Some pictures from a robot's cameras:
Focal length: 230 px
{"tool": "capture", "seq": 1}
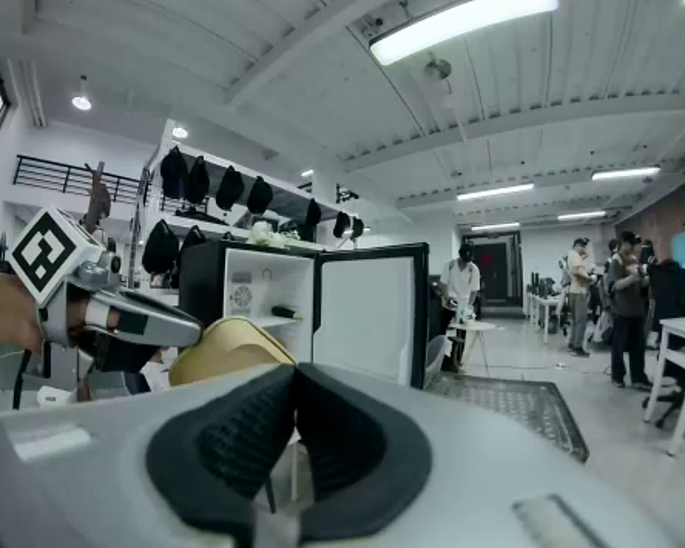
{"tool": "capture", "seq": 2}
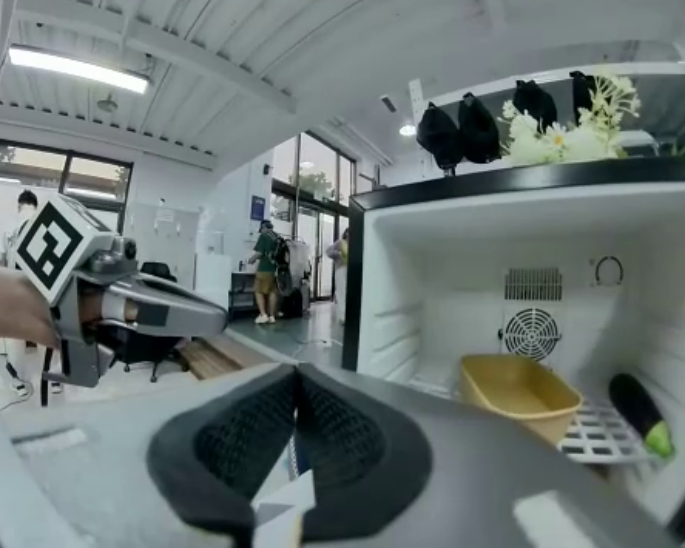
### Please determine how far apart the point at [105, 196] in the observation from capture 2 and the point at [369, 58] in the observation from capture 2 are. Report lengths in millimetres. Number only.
3392

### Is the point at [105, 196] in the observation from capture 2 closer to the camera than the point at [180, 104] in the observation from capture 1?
no

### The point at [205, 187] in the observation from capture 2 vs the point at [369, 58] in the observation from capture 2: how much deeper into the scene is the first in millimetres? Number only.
1453

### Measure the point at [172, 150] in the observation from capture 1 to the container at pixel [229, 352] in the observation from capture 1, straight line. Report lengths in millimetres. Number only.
1285

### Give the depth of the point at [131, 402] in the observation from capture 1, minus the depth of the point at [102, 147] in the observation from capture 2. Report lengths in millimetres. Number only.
-1638

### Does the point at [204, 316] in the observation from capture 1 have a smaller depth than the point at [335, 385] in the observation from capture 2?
no

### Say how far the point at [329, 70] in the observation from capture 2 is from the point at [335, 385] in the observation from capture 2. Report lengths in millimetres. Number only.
2357

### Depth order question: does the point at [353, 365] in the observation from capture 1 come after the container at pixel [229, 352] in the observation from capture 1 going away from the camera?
yes

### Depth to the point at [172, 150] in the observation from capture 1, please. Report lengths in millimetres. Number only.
908

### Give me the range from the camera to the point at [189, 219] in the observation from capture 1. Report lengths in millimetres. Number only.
1049

